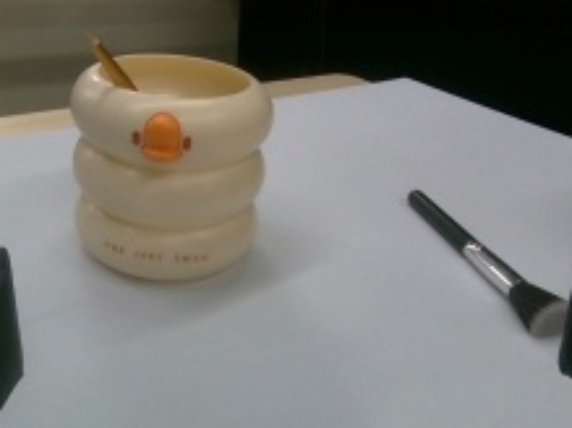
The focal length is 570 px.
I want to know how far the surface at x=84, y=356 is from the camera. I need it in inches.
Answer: Close to 9.5 inches.
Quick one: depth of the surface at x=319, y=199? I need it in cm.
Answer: Looks like 40.7 centimeters.
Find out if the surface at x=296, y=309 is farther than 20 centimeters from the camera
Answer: yes
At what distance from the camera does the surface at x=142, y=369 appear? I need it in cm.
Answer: Close to 23.9 centimeters.
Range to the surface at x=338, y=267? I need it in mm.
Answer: Roughly 334 millimeters.
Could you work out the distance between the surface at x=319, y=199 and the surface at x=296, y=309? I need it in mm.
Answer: ~130 millimeters
